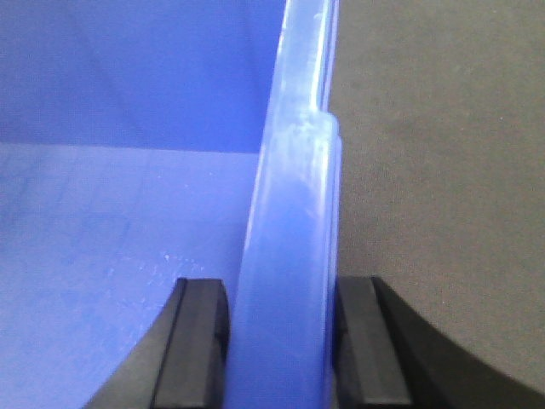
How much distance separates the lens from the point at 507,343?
383mm

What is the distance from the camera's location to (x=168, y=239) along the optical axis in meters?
0.291

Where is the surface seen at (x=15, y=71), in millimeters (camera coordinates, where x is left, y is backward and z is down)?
(164, -272, -77)

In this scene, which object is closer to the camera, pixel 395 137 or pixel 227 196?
pixel 227 196

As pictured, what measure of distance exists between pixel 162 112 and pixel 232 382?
0.757 feet

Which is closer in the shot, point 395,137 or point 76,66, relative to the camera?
point 76,66

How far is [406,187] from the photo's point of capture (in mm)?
493

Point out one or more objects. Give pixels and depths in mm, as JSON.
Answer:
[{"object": "belt", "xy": [289, 221], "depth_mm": 108}]

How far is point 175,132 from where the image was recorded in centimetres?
31.1

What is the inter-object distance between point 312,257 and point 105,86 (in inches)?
8.73

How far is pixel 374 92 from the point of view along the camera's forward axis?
0.592 metres

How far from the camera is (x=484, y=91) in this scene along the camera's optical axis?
22.68 inches

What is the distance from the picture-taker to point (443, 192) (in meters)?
0.485

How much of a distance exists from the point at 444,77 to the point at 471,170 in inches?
6.64

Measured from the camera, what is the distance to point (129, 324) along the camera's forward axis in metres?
0.258

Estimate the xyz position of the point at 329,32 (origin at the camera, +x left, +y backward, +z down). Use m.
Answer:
(-0.020, -0.145, -0.055)

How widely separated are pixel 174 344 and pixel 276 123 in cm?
6.4

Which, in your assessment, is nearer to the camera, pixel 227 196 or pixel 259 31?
pixel 259 31
